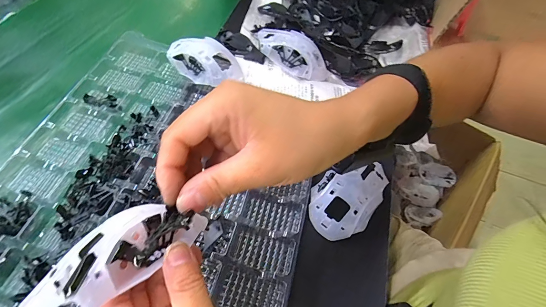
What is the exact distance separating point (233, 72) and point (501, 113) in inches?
11.38

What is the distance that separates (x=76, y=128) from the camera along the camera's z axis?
34.8 centimetres

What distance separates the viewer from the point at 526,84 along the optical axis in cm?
24.7

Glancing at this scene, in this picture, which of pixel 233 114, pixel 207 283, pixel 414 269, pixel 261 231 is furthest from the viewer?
pixel 414 269

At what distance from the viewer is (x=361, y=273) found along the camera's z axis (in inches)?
13.29

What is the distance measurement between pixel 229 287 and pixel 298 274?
0.088 m

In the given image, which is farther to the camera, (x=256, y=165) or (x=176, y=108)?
(x=176, y=108)

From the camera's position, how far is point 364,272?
1.109 ft

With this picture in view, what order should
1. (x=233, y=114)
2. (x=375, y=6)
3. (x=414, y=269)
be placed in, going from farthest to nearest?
(x=375, y=6) > (x=414, y=269) > (x=233, y=114)

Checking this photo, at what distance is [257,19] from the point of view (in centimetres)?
52.4

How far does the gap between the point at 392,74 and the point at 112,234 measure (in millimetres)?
228

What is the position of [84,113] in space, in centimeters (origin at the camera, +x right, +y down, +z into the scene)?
(-23.4, -4.9, 36.1)

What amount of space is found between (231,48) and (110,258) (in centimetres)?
35.8

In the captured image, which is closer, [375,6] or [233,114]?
[233,114]

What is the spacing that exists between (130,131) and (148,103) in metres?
0.056

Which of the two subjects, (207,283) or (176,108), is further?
(176,108)

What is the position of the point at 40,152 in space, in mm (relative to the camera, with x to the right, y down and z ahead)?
(-261, -1, 324)

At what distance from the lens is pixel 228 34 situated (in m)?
0.472

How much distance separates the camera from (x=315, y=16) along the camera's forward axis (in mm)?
541

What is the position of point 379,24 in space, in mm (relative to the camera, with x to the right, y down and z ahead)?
(195, -237, 562)

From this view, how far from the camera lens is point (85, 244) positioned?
17.0 cm

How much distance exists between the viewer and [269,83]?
41.6 cm

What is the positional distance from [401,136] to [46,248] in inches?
13.08
